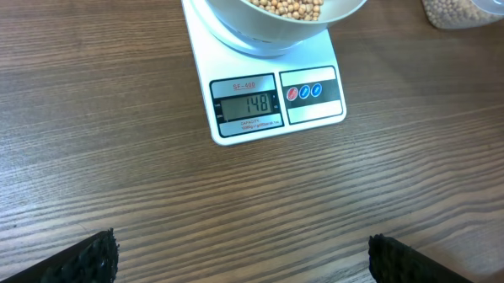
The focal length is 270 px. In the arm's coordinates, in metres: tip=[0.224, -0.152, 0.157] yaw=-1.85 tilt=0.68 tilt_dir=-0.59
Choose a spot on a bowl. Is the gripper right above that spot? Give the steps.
Bowl: pixel (260, 24)
Going straight down, the gripper lands at: (205, 220)
Error right in the picture ≈ 0.027 m
Error up in the picture ≈ 0.150 m
Picture right, in the arm's axes = (cos(yaw), sin(yaw)) = (cos(-1.85), sin(-1.85)) = (-0.276, -0.961)
Picture up, in the arm's axes = (-sin(yaw), cos(yaw)) = (0.961, -0.276)
Move = error right × picture right + error up × picture up = 0.027 × (-0.276, -0.961) + 0.150 × (0.961, -0.276) = (0.137, -0.067) m
New position = tip + move = (0.224, -0.152) + (0.137, -0.067) = (0.361, -0.219) m
Length of the move = √(0.137² + (-0.067)²) = 0.153 m
Lined up (within 0.02 m)? 0.153 ≥ 0.02, so no
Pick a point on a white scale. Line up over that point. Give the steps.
White scale: pixel (272, 89)
Going straight down, the gripper lands at: (205, 220)
Error right in the picture ≈ 0.060 m
Error up in the picture ≈ 0.129 m
Picture right, in the arm's axes = (cos(yaw), sin(yaw)) = (cos(-1.85), sin(-1.85)) = (-0.276, -0.961)
Picture up, in the arm's axes = (-sin(yaw), cos(yaw)) = (0.961, -0.276)
Move = error right × picture right + error up × picture up = 0.060 × (-0.276, -0.961) + 0.129 × (0.961, -0.276) = (0.107, -0.093) m
New position = tip + move = (0.224, -0.152) + (0.107, -0.093) = (0.331, -0.245) m
Length of the move = √(0.107² + (-0.093)²) = 0.142 m
Lined up to begin with (within 0.02 m)? 0.142 ≥ 0.02, so no
